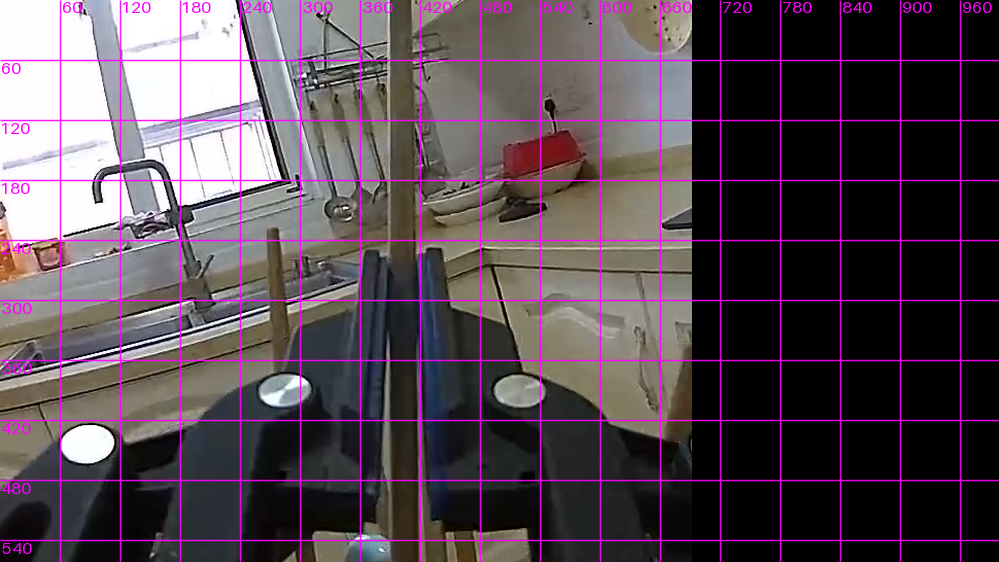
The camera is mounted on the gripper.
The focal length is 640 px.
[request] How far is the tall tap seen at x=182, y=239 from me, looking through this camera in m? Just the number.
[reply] 1.44
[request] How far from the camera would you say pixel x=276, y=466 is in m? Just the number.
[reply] 0.08
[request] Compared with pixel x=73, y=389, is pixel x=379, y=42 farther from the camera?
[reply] Yes
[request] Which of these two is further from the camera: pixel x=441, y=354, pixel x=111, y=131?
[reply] pixel x=111, y=131
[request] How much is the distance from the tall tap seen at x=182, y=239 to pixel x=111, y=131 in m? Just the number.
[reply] 0.41
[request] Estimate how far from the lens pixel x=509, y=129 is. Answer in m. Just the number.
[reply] 1.78
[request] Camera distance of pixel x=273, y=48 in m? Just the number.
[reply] 1.63
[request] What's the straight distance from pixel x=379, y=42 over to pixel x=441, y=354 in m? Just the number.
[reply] 1.71
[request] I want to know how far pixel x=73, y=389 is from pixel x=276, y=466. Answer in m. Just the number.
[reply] 1.02
